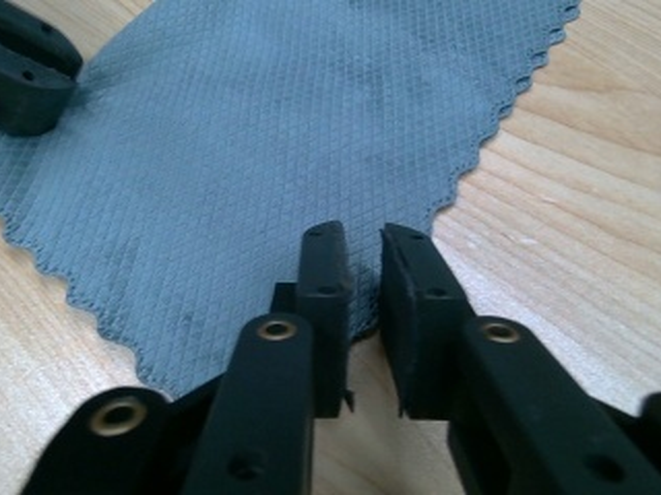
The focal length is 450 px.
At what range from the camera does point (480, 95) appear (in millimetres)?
138

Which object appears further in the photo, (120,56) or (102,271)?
(120,56)

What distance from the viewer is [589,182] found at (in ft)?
0.413

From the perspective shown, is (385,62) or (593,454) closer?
(593,454)

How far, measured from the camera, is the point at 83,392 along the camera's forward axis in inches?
4.08

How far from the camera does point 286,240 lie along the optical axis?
10.4 cm

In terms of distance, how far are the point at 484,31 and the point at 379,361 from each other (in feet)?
0.370

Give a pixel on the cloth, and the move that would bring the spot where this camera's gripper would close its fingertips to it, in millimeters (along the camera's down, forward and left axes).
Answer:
[271, 133], offset (-40, 20, 25)

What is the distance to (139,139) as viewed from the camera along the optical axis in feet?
0.436

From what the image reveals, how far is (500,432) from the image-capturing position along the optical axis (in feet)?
0.178

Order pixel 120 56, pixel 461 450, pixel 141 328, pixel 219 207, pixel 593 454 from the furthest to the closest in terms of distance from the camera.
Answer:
pixel 120 56 → pixel 219 207 → pixel 141 328 → pixel 461 450 → pixel 593 454

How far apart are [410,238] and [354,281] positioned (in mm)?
17

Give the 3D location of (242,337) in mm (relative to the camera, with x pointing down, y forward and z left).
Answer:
(13, 67, 13)

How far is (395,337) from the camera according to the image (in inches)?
3.27

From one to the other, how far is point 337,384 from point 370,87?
3.84 inches

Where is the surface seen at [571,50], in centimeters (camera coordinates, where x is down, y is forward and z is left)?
(-6.5, 14.8, -8.0)

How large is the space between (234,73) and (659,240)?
0.431 ft

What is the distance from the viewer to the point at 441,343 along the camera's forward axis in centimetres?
7.3
